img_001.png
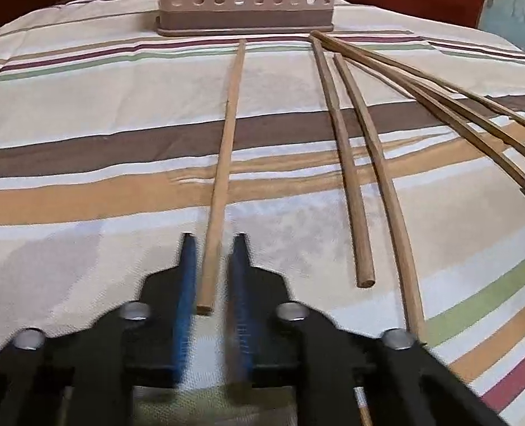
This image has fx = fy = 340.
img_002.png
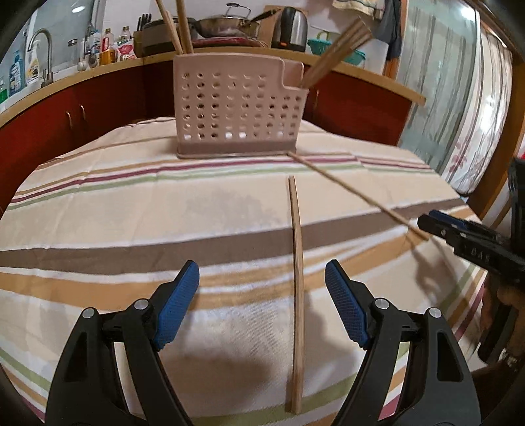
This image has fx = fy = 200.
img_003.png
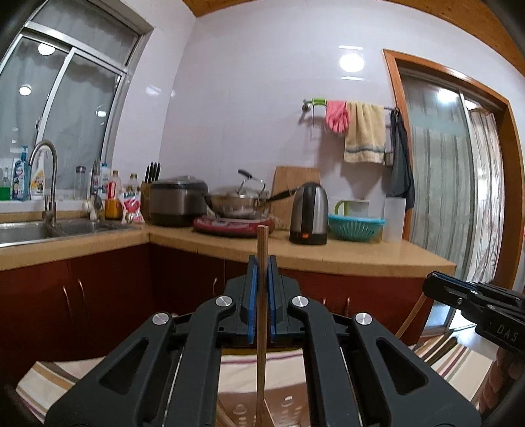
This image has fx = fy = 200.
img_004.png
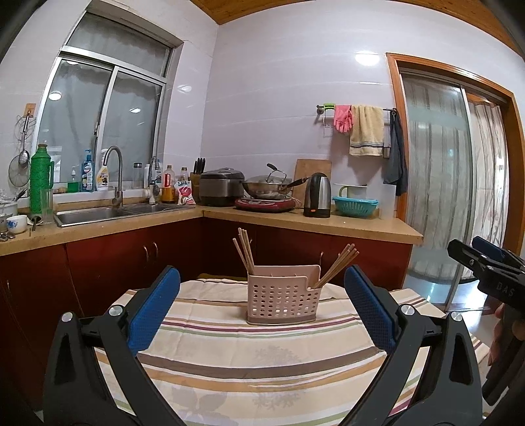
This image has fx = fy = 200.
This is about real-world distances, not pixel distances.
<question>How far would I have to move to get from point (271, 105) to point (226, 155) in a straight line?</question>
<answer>Close to 58.3 cm.</answer>
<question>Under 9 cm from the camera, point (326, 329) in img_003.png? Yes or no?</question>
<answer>Yes.</answer>
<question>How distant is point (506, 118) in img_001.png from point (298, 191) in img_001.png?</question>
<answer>My estimate is 22.9 cm.</answer>
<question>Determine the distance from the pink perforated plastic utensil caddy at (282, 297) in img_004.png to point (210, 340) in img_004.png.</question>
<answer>Looks like 20.1 cm.</answer>
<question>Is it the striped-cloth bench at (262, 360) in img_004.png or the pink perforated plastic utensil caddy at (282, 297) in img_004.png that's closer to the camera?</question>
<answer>The striped-cloth bench is closer.</answer>
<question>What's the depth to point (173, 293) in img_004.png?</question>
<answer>I'd estimate 9.8 cm.</answer>
